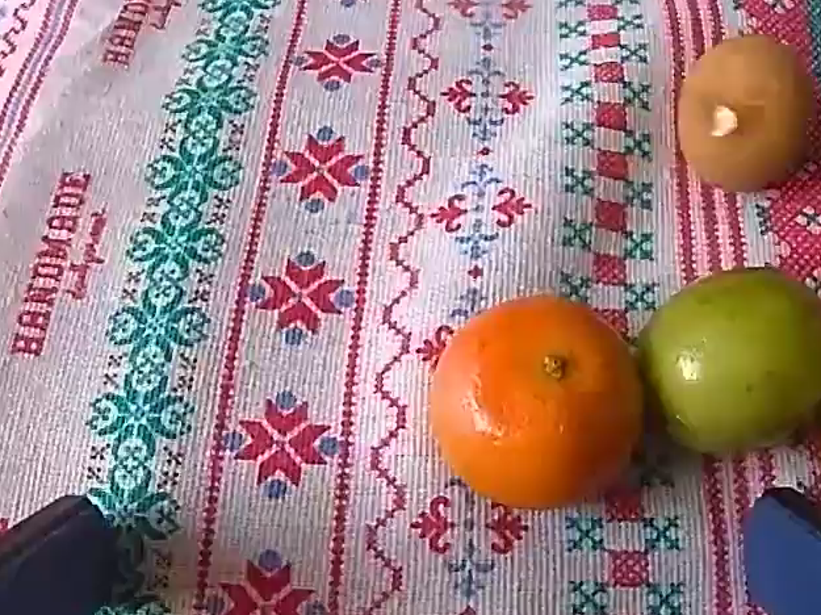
**Question:** Using the usual image convention with the origin at the top-left corner, which has a greater row index: the brown round fruit at (745,99) or the orange at (533,390)?
**Answer:** the orange

**Question:** If only the right half of the picture were kept, would the brown round fruit at (745,99) be cropped out?
**Answer:** no

**Question:** If the screen darkens row by row starting at the bottom, which of the brown round fruit at (745,99) or the orange at (533,390) goes dark first?
**Answer:** the orange

**Question:** If motion from the orange at (533,390)'s position to the brown round fruit at (745,99)'s position continued one more equal step, would it end up to the right or left of the brown round fruit at (745,99)?
**Answer:** right

